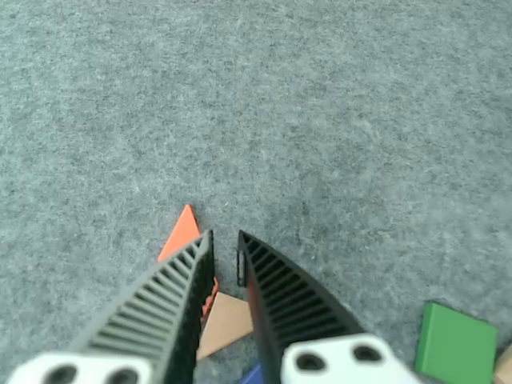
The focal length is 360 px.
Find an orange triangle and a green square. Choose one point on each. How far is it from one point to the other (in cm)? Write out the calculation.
Orange triangle: pixel (184, 231), depth ≈ 19.0 cm
Green square: pixel (455, 347), depth ≈ 18.4 cm
Offset across the image ≈ 15.1 cm
Depth offset = 19.0 - 18.4 = 0.6 cm
Straight-line distance = √(offset across the image² + depth offset²) = √(15.1² + 0.6²) = 15.1 cm
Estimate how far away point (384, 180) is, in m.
0.225
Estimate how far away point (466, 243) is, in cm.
21.4
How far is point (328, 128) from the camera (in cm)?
23.7
